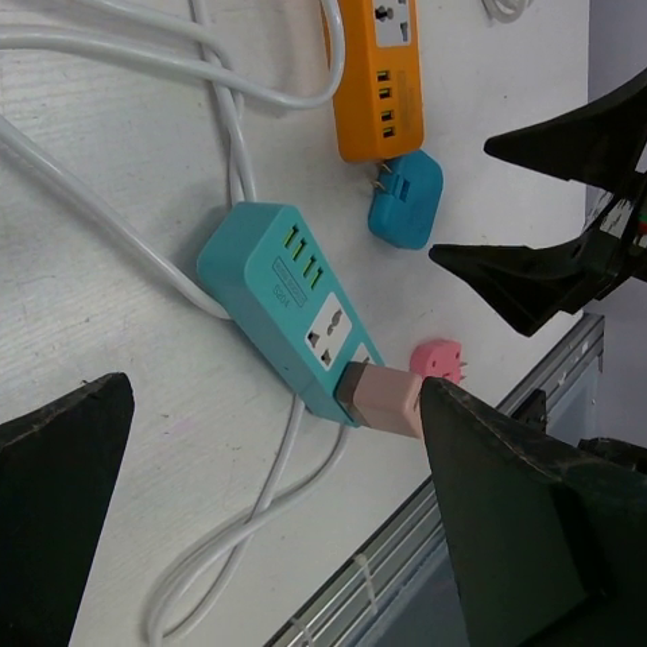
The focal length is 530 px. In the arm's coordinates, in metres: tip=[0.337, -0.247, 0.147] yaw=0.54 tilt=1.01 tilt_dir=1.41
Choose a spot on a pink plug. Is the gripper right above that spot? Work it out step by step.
Pink plug: at (436, 357)
Spot straight below the gripper: (81, 330)
Error right in the image ≈ 0.276 m
Error up in the image ≈ -0.057 m
Image right, in the arm's axes = (cos(yaw), sin(yaw)) = (cos(0.54), sin(0.54)) = (0.858, 0.514)
Image up, in the arm's axes = (-sin(yaw), cos(yaw)) = (-0.514, 0.858)
Move = error right × image right + error up × image up = 0.276 × (0.858, 0.514) + (-0.057) × (-0.514, 0.858) = (0.266, 0.093) m
Goal = tip + move = (0.337, -0.247) + (0.266, 0.093) = (0.603, -0.154) m
Length of the move = √(0.266² + 0.093²) = 0.282 m
Lined up (within 0.02 m)? 0.282 ≥ 0.02, so no
